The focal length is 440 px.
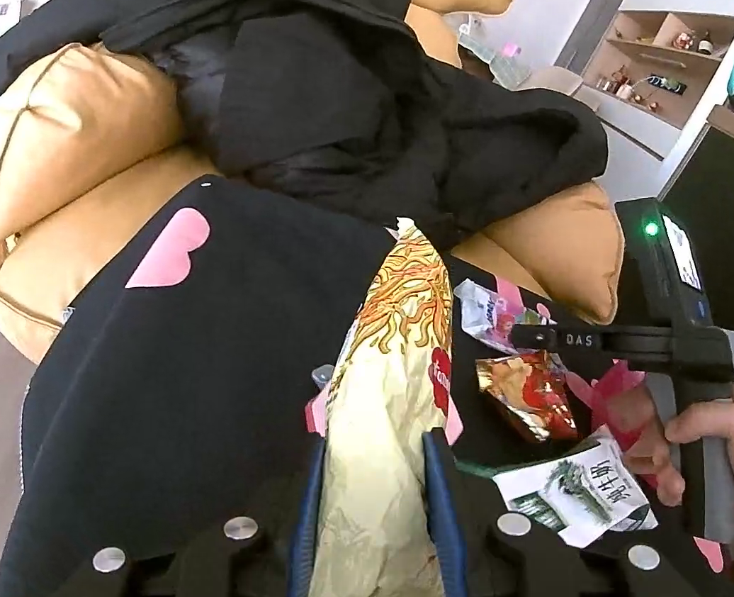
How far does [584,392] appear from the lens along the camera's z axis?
0.33 metres

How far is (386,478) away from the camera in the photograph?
0.10 meters

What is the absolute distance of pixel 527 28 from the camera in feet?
11.04

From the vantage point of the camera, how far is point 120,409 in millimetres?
155

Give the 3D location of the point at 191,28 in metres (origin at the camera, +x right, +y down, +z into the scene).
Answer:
(-0.159, -0.252, 0.321)

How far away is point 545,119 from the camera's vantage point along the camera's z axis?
43.7cm

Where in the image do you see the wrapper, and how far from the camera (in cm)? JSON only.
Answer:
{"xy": [483, 311], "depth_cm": 33.4}

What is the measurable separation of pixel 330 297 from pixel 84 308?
15.9 cm

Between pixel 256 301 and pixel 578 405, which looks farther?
pixel 578 405

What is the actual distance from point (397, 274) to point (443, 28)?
32.49 inches

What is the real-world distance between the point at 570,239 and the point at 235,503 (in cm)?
44.7

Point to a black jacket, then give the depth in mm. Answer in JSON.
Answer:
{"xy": [348, 88], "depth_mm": 385}

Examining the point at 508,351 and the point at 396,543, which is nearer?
the point at 396,543

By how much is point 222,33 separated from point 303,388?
0.33 m

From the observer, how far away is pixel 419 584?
0.297 feet

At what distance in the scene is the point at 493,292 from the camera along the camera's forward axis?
0.36 metres

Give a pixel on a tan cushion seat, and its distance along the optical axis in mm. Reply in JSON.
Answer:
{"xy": [79, 173], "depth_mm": 290}

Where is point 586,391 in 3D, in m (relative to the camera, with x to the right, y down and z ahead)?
(0.187, 0.076, 0.332)

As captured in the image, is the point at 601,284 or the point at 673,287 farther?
the point at 601,284

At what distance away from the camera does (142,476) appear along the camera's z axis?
0.14 metres
